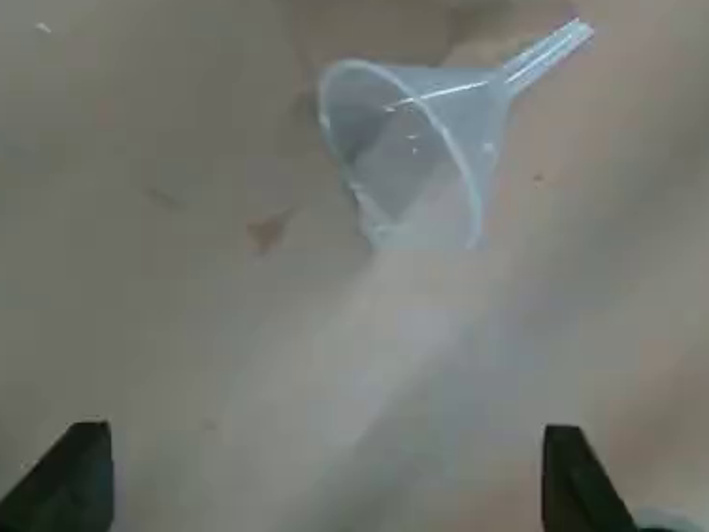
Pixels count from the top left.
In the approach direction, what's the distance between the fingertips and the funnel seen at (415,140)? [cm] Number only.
19.3
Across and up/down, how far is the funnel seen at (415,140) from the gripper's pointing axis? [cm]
right: 2.6 and up: 5.4
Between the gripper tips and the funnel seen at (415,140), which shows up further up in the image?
the funnel seen at (415,140)
